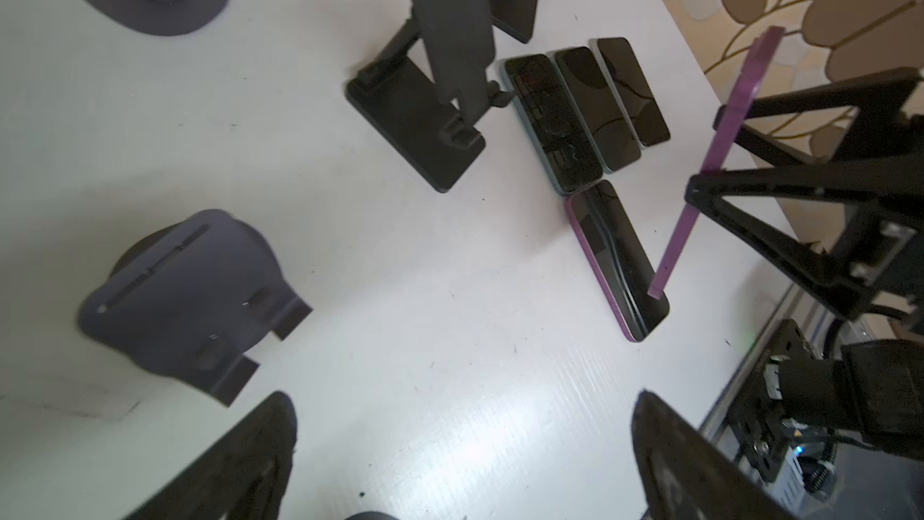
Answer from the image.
> Would tapping the flat purple phone from the right move it closer to the middle of the image?
Yes.
> Suppose a fan blew on the flat purple phone from the side that faces the centre of the picture. Which way would it get pushed, left or right?
Right.
